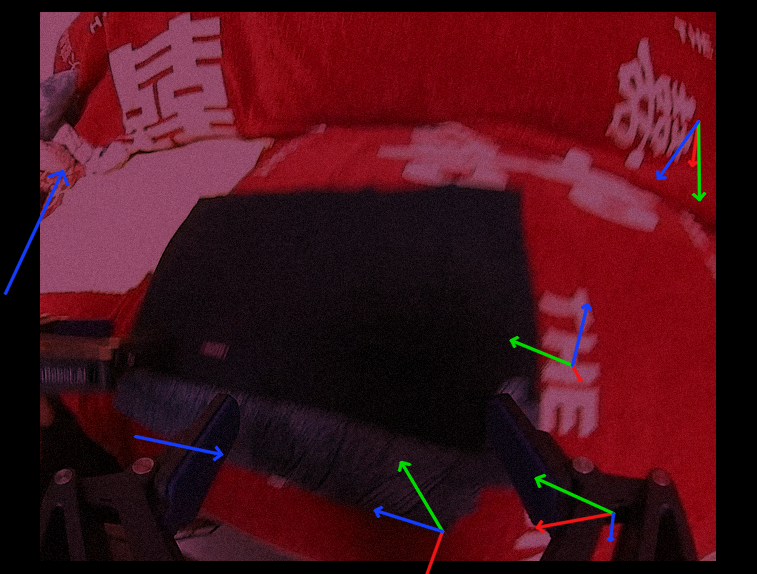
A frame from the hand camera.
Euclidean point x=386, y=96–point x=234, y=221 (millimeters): 316
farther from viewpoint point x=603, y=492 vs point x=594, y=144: point x=594, y=144
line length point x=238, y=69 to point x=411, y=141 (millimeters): 334
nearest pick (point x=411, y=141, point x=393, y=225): point x=393, y=225
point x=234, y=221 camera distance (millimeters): 233
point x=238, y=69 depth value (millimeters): 429
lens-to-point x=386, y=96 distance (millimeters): 414
